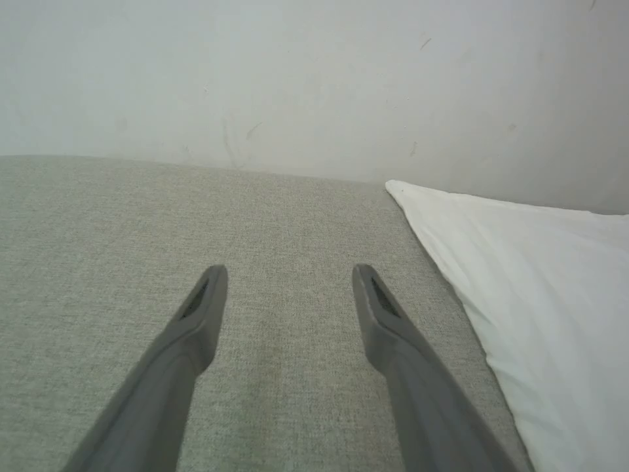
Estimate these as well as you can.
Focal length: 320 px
**Question:** Please report the distance between the lens and the spot at pixel <225, 160>. A rough figure will do.
**Answer:** 0.46 m

**Question:** What's the camera's distance to the spot at pixel <71, 69>? A rough figure will do.
**Answer:** 0.37 m

**Question:** What depth does the camera see the spot at pixel <139, 206> at? A rough figure will do.
**Answer:** 0.24 m

**Question:** Can you see whether the spot at pixel <557, 327> or the spot at pixel <313, 413> is farther from the camera?
**Answer:** The spot at pixel <557, 327>

**Question:** Of the spot at pixel <445, 47> and the spot at pixel <422, 181>, is the latter farther from the camera?
**Answer:** Yes

**Question:** How far do you reckon the spot at pixel <139, 206> is from the spot at pixel <71, 69>? A rough figure will do.
**Answer:** 0.28 m

